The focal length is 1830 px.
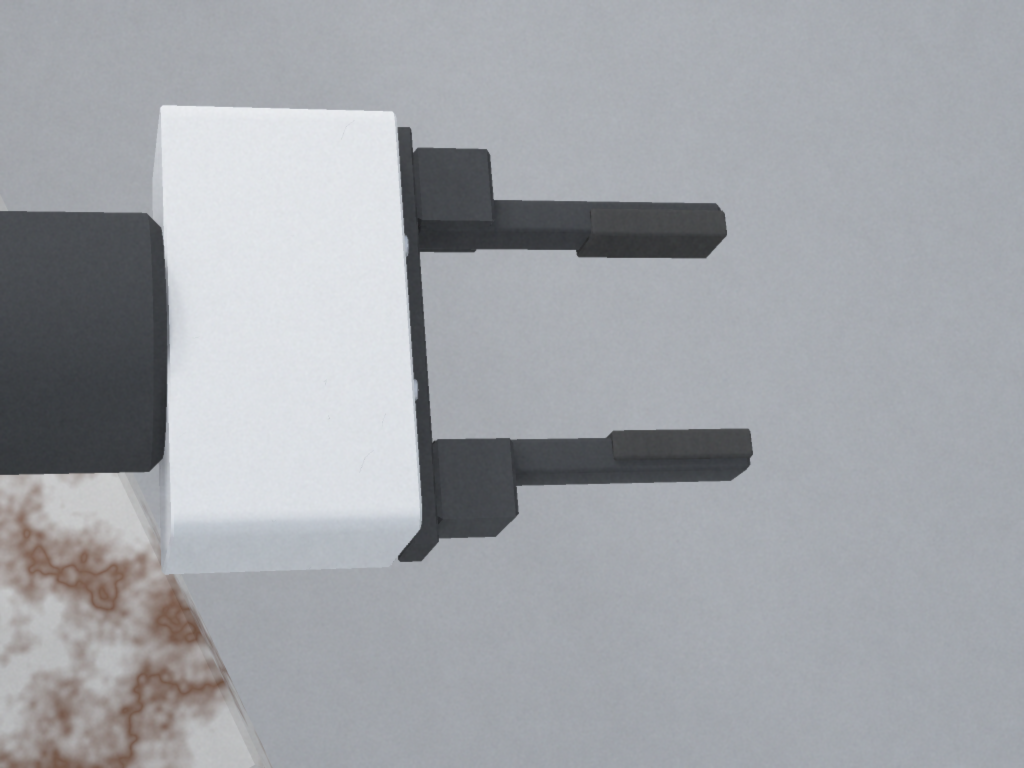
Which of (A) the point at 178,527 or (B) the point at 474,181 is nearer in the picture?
(A) the point at 178,527

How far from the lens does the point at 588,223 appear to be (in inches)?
17.32

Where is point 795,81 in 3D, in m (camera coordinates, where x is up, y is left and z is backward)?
(0.240, -0.225, -1.453)

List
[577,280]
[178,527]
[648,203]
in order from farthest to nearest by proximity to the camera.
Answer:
[577,280], [648,203], [178,527]

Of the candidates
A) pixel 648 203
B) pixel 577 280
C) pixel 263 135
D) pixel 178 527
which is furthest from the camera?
pixel 577 280

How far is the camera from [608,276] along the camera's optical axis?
1.408 meters

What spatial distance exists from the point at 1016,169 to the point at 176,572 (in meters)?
1.136

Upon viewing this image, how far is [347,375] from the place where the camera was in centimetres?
39.7

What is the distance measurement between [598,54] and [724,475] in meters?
1.064

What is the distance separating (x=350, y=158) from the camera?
41.2 centimetres

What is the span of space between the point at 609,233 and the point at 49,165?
108.0 centimetres

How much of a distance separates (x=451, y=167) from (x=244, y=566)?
0.105m

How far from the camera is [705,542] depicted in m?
1.349

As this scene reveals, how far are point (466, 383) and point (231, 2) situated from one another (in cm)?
37.4

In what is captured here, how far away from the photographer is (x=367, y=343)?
400 mm

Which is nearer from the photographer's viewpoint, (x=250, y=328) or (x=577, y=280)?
(x=250, y=328)

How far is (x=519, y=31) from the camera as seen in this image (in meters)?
1.467

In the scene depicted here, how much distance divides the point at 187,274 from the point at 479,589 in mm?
961

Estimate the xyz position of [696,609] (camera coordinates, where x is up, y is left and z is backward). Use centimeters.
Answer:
(-16.4, -13.4, -133.5)

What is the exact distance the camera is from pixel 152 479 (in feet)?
4.481

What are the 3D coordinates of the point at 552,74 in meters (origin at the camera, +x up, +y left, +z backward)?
(0.246, -0.032, -1.457)

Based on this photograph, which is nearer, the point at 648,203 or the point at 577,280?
the point at 648,203

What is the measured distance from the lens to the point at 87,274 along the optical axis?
1.265 feet
